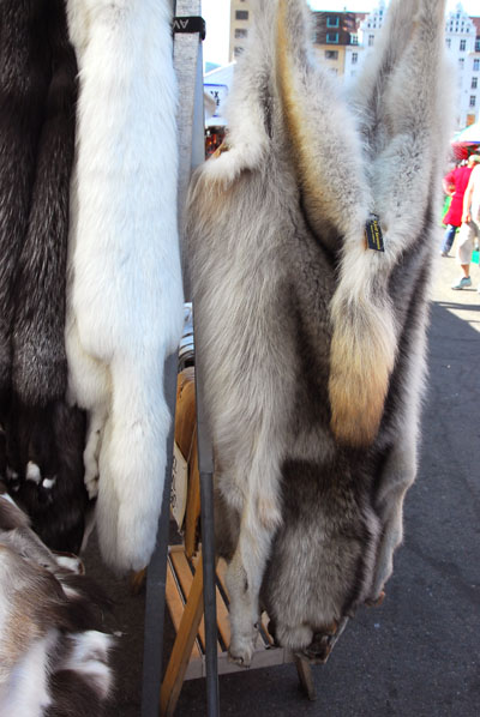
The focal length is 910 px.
Prompt: How much length does the fur tail near (132, 464) have?
Response: Looks like 0.35 meters.

Prompt: What's the actual width across the fur tail near (132, 464)?
Response: Somewhere near 0.11 meters.

Prompt: How far away from the viewer does the fur tail near (132, 464) sit?
Response: Somewhere near 1.51 meters.

